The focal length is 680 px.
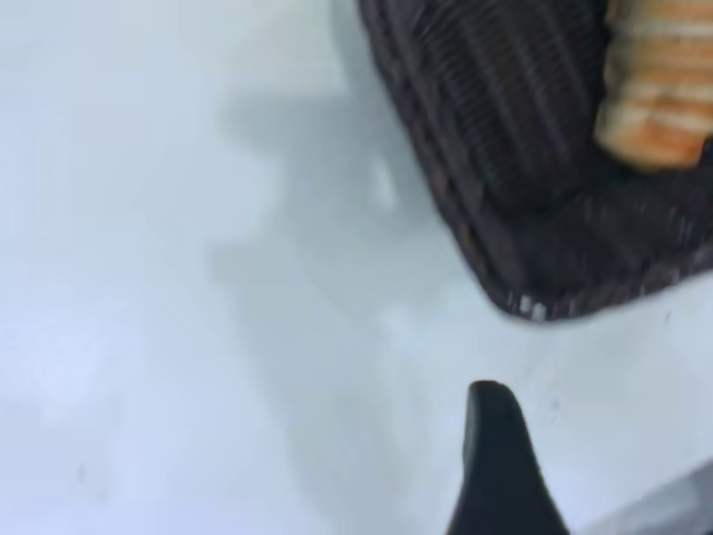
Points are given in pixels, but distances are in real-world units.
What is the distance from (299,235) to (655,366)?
23.8cm

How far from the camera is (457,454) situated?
17.15 inches

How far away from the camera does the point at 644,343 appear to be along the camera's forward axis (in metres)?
0.430

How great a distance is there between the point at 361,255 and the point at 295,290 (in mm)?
45

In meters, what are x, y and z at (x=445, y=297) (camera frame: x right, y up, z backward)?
(0.050, -0.013, -0.419)

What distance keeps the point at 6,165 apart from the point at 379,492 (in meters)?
0.298

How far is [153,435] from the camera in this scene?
1.401 ft

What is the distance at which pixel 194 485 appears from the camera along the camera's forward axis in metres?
0.434

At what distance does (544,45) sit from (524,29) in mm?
14

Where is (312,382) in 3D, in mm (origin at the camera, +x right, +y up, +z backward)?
(-32, -67, -425)

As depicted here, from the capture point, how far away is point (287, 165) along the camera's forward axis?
40.2cm

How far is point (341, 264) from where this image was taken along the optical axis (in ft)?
1.356

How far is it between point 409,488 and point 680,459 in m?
0.176

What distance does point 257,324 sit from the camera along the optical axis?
0.418 m

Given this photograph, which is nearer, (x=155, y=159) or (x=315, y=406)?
(x=155, y=159)

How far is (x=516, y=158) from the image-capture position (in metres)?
0.398

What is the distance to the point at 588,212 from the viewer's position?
372mm

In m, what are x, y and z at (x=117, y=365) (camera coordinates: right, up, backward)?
(-0.150, -0.054, -0.418)

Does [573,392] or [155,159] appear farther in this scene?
[573,392]

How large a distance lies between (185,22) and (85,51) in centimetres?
5.8

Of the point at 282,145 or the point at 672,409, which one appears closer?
the point at 282,145
